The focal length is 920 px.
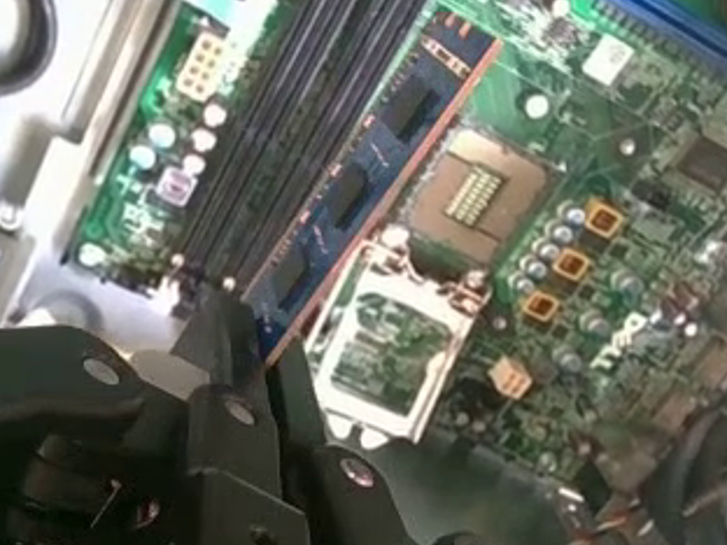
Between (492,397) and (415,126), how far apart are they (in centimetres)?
24.0

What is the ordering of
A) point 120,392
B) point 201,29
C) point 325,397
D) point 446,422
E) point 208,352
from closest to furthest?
1. point 120,392
2. point 208,352
3. point 201,29
4. point 325,397
5. point 446,422

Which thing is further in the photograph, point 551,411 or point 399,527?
point 551,411

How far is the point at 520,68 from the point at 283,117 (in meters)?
0.08

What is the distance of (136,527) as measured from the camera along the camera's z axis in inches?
4.13

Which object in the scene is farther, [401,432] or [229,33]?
[401,432]

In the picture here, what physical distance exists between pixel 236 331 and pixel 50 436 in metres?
0.05

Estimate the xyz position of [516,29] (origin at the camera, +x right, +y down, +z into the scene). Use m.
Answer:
(0.047, -0.077, 0.316)

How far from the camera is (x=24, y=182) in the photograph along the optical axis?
1.060 feet

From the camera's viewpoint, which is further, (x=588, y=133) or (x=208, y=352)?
(x=588, y=133)

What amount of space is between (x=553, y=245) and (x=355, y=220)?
0.21 meters

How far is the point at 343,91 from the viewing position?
0.31 metres

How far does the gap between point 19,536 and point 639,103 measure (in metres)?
0.28

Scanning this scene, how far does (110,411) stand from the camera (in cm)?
10.2

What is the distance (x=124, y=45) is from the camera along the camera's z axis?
0.31 metres

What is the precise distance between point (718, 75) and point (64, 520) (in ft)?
0.95

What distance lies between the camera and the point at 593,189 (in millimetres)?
343

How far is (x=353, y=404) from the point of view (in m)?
0.34

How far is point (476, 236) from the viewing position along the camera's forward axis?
34.2 cm

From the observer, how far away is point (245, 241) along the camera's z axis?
32.5cm

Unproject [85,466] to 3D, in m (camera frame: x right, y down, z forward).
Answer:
(-0.032, 0.022, 0.101)

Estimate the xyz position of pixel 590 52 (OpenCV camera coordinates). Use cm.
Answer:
(7.2, -7.0, 32.4)

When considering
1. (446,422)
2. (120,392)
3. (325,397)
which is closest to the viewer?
(120,392)
